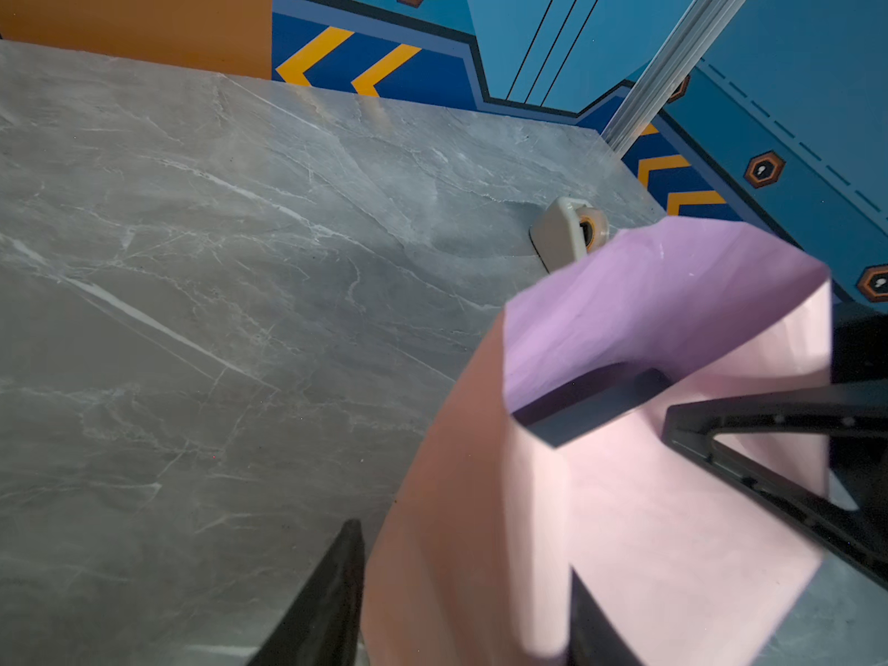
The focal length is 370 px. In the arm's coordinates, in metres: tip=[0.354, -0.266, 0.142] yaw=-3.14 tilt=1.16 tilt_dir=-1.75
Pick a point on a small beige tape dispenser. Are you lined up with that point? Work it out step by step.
Small beige tape dispenser: pixel (569, 232)
Spot straight below the gripper: (342, 590)
Error right in the picture ≈ 0.169 m
Error up in the picture ≈ 0.276 m
Picture right, in the arm's axes = (cos(yaw), sin(yaw)) = (cos(-3.14), sin(-3.14)) = (-1.000, -0.002)
Picture up, in the arm's axes = (-sin(yaw), cos(yaw)) = (0.002, -1.000)
Move = error right * picture right + error up * picture up = 0.169 * (-1.000, -0.002) + 0.276 * (0.002, -1.000) = (-0.168, -0.276) m
Target = tip + move = (0.354, -0.266) + (-0.168, -0.276) = (0.186, -0.542) m
Distance to move = sqrt((-0.168)^2 + (-0.276)^2) = 0.323 m
Lined up (within 0.02 m)? 0.323 >= 0.02, so no
